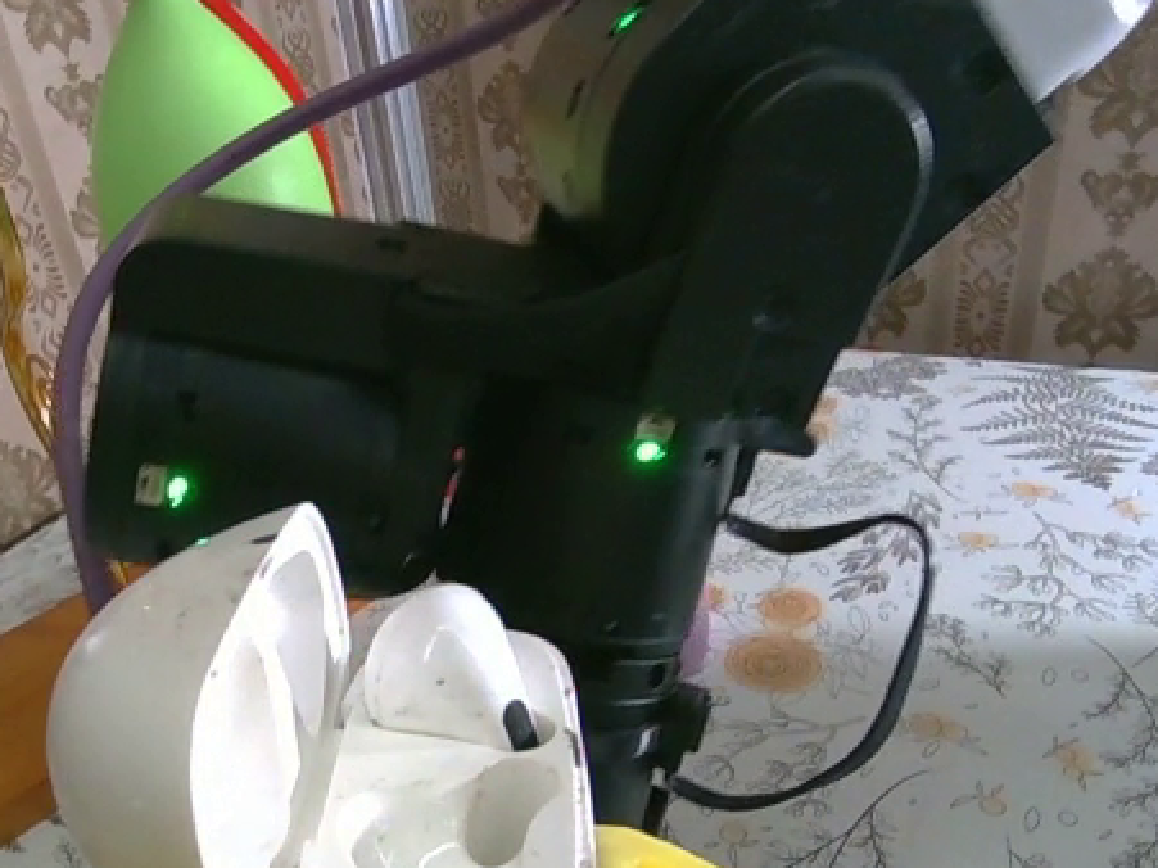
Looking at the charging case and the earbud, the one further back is the earbud.
